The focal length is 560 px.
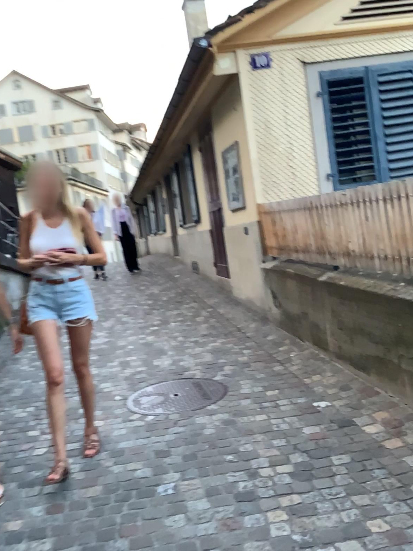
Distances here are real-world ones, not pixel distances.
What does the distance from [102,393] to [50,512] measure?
1638 millimetres

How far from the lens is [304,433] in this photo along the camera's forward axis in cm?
317

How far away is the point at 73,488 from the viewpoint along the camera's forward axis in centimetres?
280

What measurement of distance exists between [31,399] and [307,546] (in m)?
2.66

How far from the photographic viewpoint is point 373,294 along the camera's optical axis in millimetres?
3530

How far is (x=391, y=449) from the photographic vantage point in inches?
114

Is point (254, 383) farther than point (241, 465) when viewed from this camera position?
Yes

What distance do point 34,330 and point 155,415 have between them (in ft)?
3.43

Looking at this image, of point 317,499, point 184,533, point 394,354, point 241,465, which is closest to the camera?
point 184,533

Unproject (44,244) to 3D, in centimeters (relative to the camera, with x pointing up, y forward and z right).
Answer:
(17, 309, -90)

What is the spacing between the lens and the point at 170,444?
3206 millimetres

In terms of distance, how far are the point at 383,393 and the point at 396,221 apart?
109 centimetres

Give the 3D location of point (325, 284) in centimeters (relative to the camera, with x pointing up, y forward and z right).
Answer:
(-6, 422, 89)

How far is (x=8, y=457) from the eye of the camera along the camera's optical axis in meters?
3.23

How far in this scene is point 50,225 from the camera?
312cm

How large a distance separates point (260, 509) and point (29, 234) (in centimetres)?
189

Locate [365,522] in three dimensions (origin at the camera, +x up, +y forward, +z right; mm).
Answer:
(-1000, 2307, 641)

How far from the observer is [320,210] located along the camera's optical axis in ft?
14.0

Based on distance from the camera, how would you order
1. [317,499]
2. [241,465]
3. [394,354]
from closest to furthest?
1. [317,499]
2. [241,465]
3. [394,354]

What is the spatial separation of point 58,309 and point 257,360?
2091 millimetres

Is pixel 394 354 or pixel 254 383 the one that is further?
pixel 254 383

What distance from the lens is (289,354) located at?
4725 millimetres
